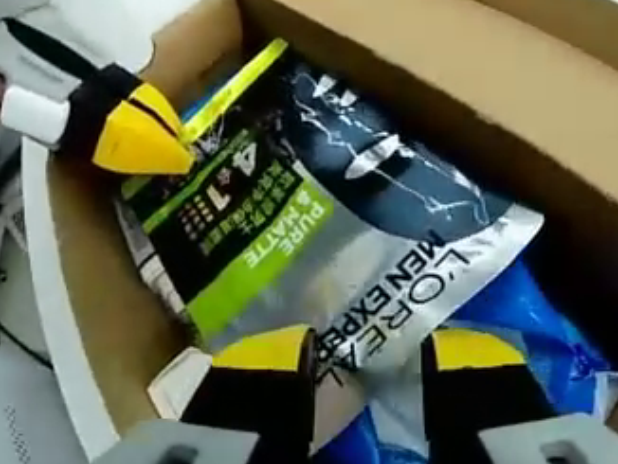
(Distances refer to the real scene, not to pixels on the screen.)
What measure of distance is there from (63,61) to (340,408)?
0.20m

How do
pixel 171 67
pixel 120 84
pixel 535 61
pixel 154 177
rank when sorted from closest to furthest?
pixel 535 61 → pixel 120 84 → pixel 154 177 → pixel 171 67

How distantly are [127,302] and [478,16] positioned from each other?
24.9cm

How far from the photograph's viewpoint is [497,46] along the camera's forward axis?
0.16m

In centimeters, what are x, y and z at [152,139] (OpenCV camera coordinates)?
(-7.3, -3.9, 17.1)

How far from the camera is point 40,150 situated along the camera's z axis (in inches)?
14.99

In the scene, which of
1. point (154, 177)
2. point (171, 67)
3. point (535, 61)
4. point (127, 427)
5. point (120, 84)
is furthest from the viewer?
point (171, 67)

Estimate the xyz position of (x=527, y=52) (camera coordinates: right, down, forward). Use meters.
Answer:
(0.107, -0.086, 0.160)

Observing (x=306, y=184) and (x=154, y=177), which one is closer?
(x=306, y=184)

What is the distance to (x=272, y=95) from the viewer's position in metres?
0.18

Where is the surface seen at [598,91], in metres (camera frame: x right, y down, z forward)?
(0.130, -0.059, 0.137)

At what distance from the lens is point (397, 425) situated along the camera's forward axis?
0.363 feet

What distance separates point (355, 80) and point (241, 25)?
0.12 meters

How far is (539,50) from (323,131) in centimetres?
12.4

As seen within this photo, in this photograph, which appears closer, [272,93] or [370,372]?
[370,372]

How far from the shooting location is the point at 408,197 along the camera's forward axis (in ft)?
0.44

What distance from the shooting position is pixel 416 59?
13.6cm

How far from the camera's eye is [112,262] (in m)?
0.19

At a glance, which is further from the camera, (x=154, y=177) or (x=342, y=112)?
(x=154, y=177)

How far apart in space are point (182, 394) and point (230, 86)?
14.5cm

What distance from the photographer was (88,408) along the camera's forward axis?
0.720 ft

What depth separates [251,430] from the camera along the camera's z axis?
72mm

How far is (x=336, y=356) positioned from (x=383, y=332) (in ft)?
0.06
